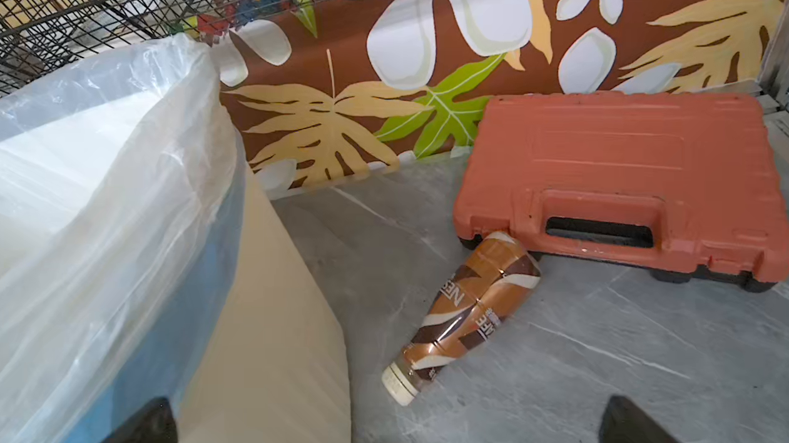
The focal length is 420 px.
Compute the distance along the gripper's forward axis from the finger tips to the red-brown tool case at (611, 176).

0.290 m or so.

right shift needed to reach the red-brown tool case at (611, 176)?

yes

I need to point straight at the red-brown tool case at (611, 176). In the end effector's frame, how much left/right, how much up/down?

You'd move 0.217 m right and 0.087 m down.

